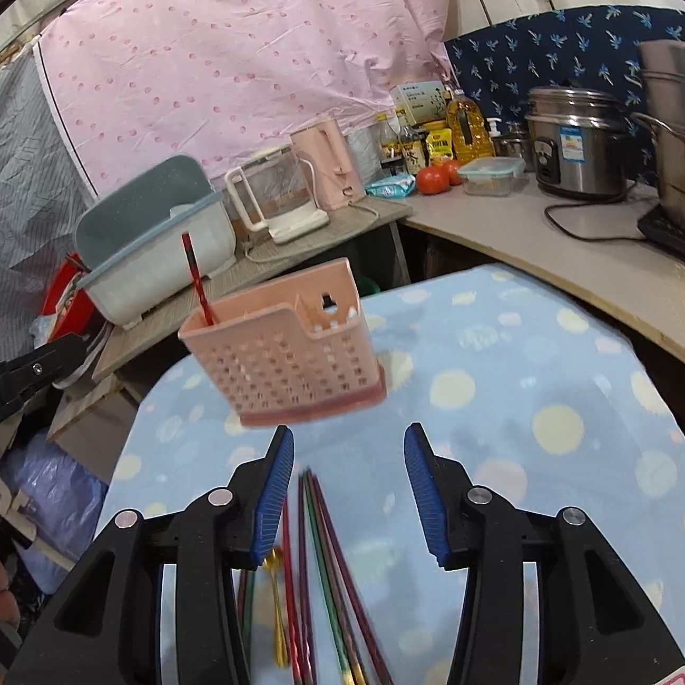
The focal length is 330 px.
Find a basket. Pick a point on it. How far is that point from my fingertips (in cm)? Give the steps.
Where the fingertips would meet: at (352, 445), depth ≈ 12.9 cm
Basket: at (286, 353), depth ≈ 30.5 cm
Forward = object depth − fingertip depth = 30.5 − 12.9 = 17.6 cm
Right of the fingertips ≈ -6.0 cm
Down from the fingertips ≈ -3.8 cm
Distance = √(forward² + right² + down²) = √(17.6² + (-6.0)² + (-3.8)²) = 19.0 cm
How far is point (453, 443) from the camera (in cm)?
28.3
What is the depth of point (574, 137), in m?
0.425
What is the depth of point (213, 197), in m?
0.601
